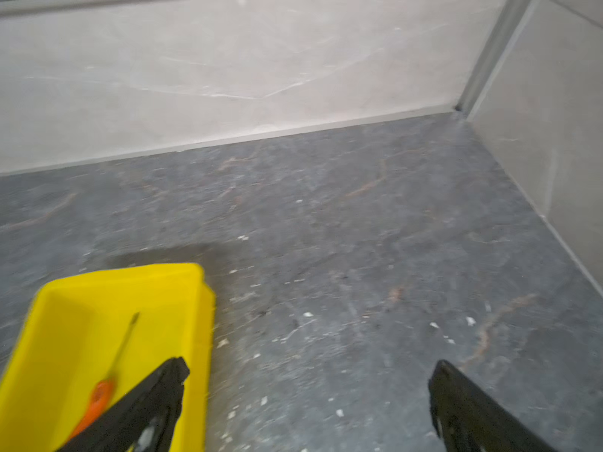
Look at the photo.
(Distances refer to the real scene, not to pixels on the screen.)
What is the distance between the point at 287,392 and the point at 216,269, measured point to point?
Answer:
179 millimetres
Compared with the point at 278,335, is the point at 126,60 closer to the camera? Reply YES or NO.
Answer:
NO
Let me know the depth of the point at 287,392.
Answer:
292 millimetres
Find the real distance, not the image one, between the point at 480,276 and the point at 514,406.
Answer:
143 millimetres
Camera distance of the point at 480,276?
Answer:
350 millimetres
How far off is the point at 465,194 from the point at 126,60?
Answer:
579 millimetres
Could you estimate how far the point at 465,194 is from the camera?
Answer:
422 millimetres
